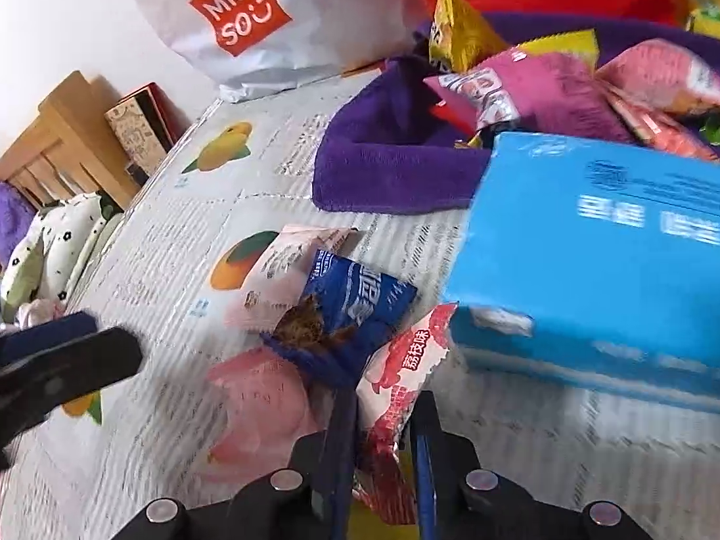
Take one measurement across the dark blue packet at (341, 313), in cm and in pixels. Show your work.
Physical size ≈ 5.7 cm
Edge pixels: (301, 372), (371, 270)
Size in the image = sqrt((371 - 301)^2 + (372 - 270)^2) = 124 px
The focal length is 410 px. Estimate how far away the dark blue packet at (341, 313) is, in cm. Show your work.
Depth = focal length * physical size / size in the image = 410 * 5.7 / 124 = 18.8 cm
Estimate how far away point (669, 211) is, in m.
0.105
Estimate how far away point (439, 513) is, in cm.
7.2
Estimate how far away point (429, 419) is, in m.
0.102
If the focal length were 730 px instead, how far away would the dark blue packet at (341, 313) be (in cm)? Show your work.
Depth = focal length * physical size / size in the image = 730 * 5.7 / 124 = 33.6 cm
